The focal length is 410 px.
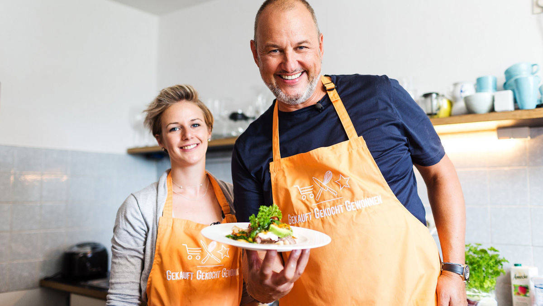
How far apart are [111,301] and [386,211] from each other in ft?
3.54

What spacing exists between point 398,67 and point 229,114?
3.91 feet

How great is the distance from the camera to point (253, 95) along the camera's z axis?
300cm

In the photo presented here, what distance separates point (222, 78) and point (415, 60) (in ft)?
4.80

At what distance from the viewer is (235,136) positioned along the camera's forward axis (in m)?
2.73

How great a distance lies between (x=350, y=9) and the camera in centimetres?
261

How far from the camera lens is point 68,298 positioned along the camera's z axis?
2756 mm

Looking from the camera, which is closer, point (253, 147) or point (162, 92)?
point (253, 147)

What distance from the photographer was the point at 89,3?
311 centimetres

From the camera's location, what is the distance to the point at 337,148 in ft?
3.87

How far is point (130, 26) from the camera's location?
11.2ft

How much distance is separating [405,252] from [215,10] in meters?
2.71

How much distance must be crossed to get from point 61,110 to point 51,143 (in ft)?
0.82

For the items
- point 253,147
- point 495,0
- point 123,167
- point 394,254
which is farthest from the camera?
point 123,167

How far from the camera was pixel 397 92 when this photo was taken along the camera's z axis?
46.9 inches

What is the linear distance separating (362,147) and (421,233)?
287 mm

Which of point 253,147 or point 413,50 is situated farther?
point 413,50

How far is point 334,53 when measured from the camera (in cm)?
265

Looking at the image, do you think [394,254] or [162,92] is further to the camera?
[162,92]

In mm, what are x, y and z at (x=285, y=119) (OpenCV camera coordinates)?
(44, -105, 1271)

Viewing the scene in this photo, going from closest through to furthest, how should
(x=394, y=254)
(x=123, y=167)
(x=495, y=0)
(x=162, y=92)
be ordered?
(x=394, y=254) < (x=162, y=92) < (x=495, y=0) < (x=123, y=167)

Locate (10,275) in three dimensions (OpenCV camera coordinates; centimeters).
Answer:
(-159, 75, 251)

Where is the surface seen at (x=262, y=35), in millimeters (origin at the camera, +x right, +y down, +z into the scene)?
(-27, -343, 1204)
